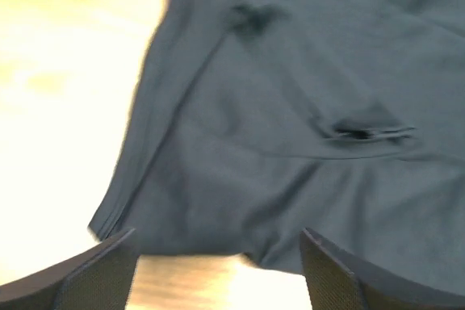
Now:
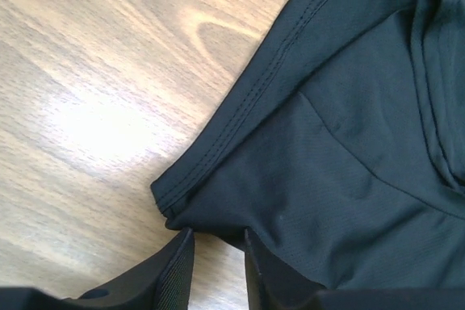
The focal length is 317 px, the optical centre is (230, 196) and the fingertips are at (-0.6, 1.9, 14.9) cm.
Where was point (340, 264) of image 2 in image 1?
[261, 232]
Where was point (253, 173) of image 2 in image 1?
[162, 188]
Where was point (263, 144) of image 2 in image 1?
[163, 163]
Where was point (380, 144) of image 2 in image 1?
[260, 129]
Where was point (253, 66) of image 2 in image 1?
[138, 111]
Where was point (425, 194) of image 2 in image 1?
[314, 151]
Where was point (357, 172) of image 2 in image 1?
[247, 156]
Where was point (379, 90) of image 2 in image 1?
[243, 89]
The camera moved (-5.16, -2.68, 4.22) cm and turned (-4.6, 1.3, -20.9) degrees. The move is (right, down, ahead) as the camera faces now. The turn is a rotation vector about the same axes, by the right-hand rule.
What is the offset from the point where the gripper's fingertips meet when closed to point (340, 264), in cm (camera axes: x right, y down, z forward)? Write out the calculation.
Same point in image 1: (261, 232)
Lens distortion: small
With the camera's turn undone = (261, 232) rotated by (4.6, -1.3, 20.9) degrees = (244, 214)
Disparity in x = 244 - 340 = -96 px
Pixels from centre = 244 - 230 = 14 px
Depth = (focal length * move right - pixels from centre * move ahead) / disparity = (317 * (-5.16) - 14 * 4.22) / (-96) = (-1635.72 - 59.08) / (-96) = -1694.8 / (-96) = 17.7 cm
Right of the camera = (x - centre x) * depth / focal length = (340 - 230) * 17.7 / 317 = 6.1 cm
Down from the camera = (y - centre y) * depth / focal length = (264 - 196) * 17.7 / 317 = 3.8 cm
Offset = (right, down, depth) - fingertips = (6.1, 3.8, 17.7) - (-0.6, 1.9, 14.9) = (6.7, 1.9, 2.8) cm
Between the fingers? no
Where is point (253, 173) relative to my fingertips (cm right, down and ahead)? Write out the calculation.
Same point in image 1: (162, 188)
Lens distortion: small
With the camera's turn undone = (162, 188) rotated by (4.6, -1.3, 20.9) degrees = (166, 137)
Disparity in x = 166 - 253 = -87 px
Pixels from centre = 166 - 230 = -64 px
Depth = (focal length * move right - pixels from centre * move ahead) / disparity = (317 * (-5.16) - (-64) * 4.22) / (-87) = (-1635.72 - (-270.08)) / (-87) = -1365.64 / (-87) = 15.7 cm
Right of the camera = (x - centre x) * depth / focal length = (253 - 230) * 15.7 / 317 = 1.1 cm
Down from the camera = (y - centre y) * depth / focal length = (173 - 196) * 15.7 / 317 = -1.1 cm
Offset = (right, down, depth) - fingertips = (1.1, -1.1, 15.7) - (-0.6, 1.9, 14.9) = (1.7, -3.0, 0.8) cm
Between the fingers? no
